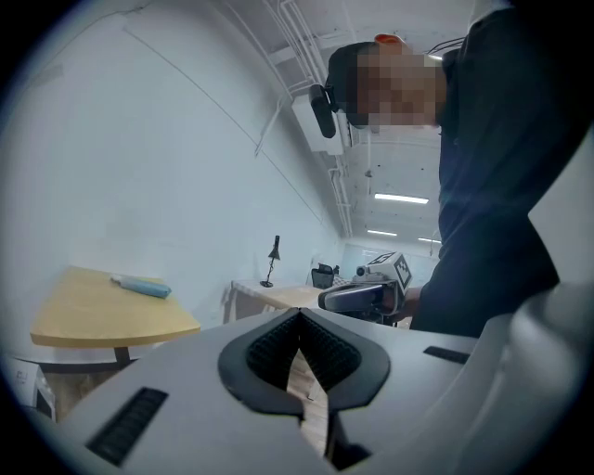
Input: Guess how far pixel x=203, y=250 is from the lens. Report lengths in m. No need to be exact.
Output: 1.0 meters
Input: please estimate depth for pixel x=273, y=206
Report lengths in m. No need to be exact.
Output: 1.7 meters
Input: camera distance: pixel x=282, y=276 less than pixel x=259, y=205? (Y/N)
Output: N
